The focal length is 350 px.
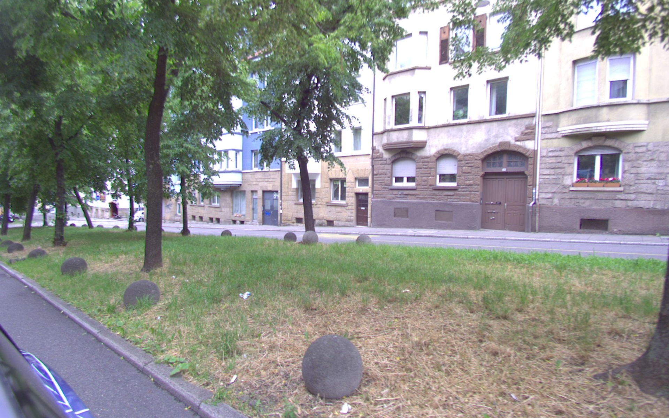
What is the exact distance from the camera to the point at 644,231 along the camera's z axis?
43.3ft

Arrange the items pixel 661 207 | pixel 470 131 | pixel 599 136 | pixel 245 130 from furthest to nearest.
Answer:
pixel 470 131 > pixel 599 136 > pixel 661 207 > pixel 245 130

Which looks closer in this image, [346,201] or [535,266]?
[535,266]

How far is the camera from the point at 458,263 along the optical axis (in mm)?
5951

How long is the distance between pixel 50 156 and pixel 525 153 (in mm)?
19320

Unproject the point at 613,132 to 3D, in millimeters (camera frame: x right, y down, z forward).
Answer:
(11309, -2910, 13826)

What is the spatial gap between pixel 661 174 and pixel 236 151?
88.1 ft

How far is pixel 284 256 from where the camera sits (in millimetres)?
7590

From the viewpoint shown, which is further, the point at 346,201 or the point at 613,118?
the point at 346,201

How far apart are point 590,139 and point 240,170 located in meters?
24.6

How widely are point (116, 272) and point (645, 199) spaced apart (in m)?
17.6

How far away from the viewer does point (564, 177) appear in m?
14.9

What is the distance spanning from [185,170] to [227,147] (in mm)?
17298

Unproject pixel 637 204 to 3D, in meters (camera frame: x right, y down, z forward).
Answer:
(11.83, -0.11, 13.35)

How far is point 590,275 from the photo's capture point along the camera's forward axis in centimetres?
500

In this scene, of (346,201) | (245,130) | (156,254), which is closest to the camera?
(245,130)

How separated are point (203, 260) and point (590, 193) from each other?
15.1m

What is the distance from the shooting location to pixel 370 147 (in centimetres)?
2146

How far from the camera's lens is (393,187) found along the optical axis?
20.4 meters

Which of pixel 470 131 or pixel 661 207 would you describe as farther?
pixel 470 131

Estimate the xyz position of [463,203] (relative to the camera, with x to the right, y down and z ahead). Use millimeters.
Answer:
(6841, -193, 17690)

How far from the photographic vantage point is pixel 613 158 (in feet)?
57.7

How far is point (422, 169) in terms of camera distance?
19224 mm
